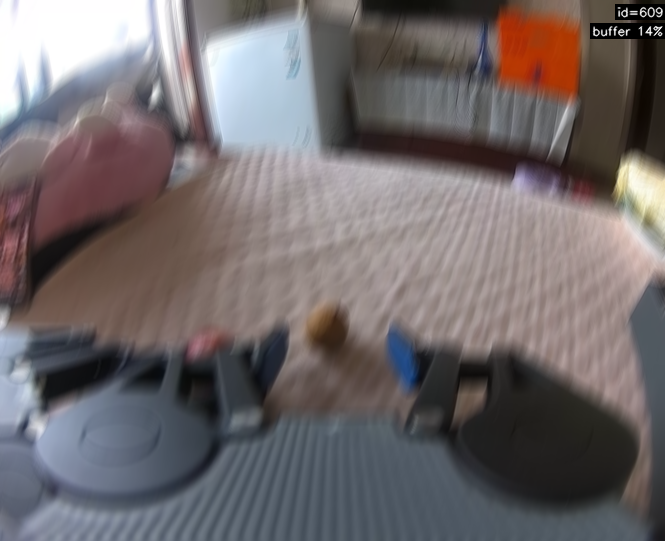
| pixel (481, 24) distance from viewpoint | 1.3 m |
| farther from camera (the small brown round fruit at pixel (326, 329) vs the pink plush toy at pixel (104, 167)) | the pink plush toy |
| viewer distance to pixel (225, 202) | 0.3 m |
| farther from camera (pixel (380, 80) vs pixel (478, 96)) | pixel (380, 80) |
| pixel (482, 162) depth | 1.4 m |
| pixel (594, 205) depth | 1.2 m |
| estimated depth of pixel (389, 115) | 1.6 m |
